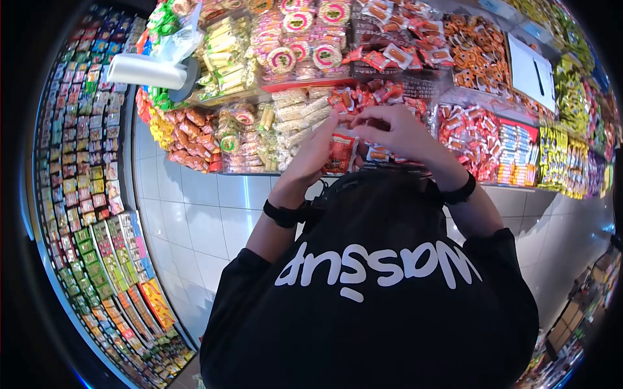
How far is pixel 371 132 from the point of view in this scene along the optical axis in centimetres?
27.7

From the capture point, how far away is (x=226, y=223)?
1.823m

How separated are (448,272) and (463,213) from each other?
14.6 cm

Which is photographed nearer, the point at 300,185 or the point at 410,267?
the point at 410,267

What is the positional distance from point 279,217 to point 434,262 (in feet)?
0.807

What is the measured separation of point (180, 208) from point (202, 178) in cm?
64.1

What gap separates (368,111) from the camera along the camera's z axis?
294 mm

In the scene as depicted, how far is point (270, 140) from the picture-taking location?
74.3 cm

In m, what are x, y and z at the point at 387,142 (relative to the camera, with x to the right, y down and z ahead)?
(0.090, -0.073, 0.273)

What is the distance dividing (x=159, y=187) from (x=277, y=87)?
7.756ft

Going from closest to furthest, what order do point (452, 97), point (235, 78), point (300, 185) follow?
point (300, 185) < point (235, 78) < point (452, 97)

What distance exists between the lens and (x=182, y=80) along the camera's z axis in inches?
18.53

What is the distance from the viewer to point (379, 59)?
0.400 meters

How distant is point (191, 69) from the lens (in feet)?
1.525

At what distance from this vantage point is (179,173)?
1770mm

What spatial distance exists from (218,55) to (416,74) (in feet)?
1.929

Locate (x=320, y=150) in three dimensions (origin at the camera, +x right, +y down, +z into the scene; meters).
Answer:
(-0.005, -0.064, 0.290)

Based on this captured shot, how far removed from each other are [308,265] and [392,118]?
0.235 m

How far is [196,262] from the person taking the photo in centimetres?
195.0

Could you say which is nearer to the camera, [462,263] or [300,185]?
[462,263]

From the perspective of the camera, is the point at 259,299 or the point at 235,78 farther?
the point at 235,78

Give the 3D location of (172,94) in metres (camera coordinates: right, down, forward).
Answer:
(-0.548, -0.356, 0.499)

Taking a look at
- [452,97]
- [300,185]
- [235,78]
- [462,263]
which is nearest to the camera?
[462,263]
